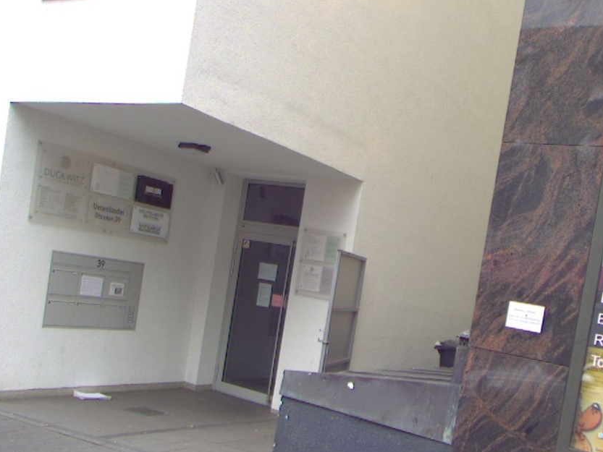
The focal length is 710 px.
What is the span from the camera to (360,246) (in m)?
8.59

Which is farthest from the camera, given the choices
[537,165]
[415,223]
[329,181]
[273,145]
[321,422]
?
[415,223]

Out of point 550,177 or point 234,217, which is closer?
point 550,177

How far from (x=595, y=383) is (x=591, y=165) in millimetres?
1190

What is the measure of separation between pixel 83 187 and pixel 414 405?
504cm

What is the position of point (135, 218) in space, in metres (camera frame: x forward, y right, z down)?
(8.74, -1.98, -0.07)

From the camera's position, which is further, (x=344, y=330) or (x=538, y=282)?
(x=344, y=330)

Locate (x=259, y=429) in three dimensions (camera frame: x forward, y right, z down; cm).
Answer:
(747, -45, 209)

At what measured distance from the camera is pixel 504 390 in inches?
158

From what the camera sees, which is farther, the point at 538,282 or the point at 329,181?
the point at 329,181

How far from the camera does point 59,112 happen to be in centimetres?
745

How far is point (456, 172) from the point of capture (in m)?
10.7

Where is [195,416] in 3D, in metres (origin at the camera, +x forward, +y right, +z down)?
(7.85, -1.18, 2.04)

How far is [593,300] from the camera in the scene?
154 inches

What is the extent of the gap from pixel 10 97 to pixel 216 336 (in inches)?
157

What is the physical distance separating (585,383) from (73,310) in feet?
19.4

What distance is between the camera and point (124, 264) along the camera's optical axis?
868cm

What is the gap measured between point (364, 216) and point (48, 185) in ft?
11.6

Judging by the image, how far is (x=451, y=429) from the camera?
4.33 meters

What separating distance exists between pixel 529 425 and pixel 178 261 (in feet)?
20.5

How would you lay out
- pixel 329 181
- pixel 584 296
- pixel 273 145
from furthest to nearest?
pixel 329 181, pixel 273 145, pixel 584 296

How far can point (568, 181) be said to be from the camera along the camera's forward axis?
160 inches

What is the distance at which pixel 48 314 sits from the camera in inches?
309
